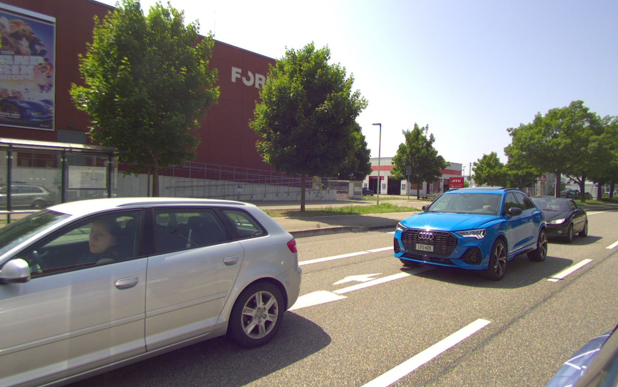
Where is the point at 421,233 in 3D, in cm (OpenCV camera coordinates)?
(203, 69, 644)

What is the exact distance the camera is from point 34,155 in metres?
19.5

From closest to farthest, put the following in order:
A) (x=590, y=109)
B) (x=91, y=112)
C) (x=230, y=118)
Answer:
(x=91, y=112) < (x=230, y=118) < (x=590, y=109)

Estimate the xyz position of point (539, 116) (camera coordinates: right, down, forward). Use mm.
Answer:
(24629, -7940, 38387)

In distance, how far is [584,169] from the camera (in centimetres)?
4651

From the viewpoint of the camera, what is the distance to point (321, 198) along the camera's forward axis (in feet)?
101

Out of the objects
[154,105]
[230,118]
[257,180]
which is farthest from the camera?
[257,180]

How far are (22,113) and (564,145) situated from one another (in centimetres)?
4357

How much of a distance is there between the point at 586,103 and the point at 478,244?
4185 cm

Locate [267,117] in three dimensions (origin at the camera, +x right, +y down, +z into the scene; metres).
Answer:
(-2.13, -3.70, 17.63)

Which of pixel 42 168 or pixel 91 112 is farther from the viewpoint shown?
pixel 42 168

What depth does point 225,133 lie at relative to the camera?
27826 mm

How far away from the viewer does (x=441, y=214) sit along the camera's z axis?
6.77 metres

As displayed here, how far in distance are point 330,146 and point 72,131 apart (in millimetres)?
16099

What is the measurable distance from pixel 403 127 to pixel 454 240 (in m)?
36.6

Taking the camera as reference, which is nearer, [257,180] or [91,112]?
[91,112]

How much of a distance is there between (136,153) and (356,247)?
9.64 meters

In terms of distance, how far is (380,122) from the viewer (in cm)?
2414

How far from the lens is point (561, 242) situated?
35.6ft

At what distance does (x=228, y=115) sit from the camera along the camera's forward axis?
1100 inches

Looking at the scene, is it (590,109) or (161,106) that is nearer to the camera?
(161,106)

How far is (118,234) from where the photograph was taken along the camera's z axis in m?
2.91

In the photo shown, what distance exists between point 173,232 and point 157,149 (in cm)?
923
